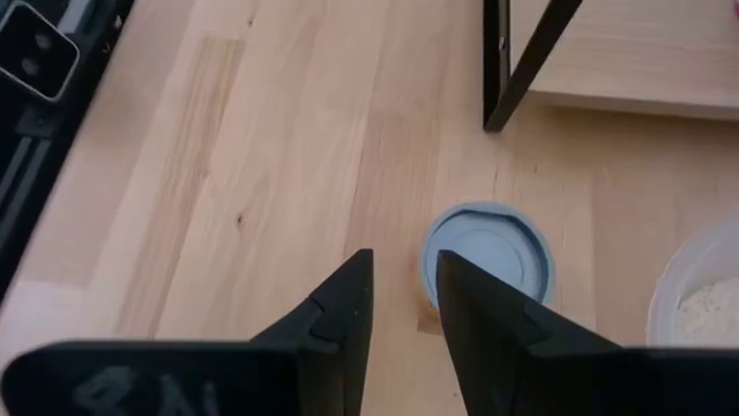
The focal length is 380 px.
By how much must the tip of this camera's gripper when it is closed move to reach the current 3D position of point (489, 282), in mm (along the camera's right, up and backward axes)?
(17, 2, 24)

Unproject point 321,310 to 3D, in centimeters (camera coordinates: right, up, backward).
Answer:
(-0.9, -1.9, -7.0)

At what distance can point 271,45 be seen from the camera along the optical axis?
261 millimetres

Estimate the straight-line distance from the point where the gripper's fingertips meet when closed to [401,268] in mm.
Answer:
106

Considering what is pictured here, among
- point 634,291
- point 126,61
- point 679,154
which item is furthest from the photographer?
point 126,61

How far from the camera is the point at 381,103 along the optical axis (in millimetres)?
246

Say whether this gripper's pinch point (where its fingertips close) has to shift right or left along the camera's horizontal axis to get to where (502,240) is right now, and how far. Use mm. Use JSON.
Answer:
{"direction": "right", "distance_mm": 57}

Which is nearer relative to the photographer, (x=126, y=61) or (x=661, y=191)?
(x=661, y=191)

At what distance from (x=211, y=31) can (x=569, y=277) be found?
28.2 cm

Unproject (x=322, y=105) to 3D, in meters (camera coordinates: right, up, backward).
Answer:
(-0.030, 0.066, -0.246)

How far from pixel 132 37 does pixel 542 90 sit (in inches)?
10.78

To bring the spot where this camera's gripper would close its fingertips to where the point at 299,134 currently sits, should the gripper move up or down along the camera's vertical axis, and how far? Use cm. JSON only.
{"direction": "up", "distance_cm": 6.5}

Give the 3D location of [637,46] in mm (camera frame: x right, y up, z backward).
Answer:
(147, 88, -204)

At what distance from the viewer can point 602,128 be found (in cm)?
23.8

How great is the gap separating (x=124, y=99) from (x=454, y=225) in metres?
0.229

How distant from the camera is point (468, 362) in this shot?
0.273 ft

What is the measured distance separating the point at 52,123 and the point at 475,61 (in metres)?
0.277

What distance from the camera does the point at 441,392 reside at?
0.194 m

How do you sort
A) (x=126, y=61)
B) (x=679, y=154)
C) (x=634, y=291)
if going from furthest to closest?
(x=126, y=61) → (x=679, y=154) → (x=634, y=291)

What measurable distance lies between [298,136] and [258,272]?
0.087 metres

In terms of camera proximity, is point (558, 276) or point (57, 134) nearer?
point (558, 276)

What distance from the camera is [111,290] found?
8.32 inches

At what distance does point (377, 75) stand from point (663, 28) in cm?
16.4

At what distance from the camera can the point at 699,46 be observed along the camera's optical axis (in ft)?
0.666

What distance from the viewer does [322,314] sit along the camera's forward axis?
0.068 meters

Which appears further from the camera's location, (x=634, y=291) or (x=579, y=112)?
(x=579, y=112)

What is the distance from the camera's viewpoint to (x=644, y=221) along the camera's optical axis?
0.721 ft
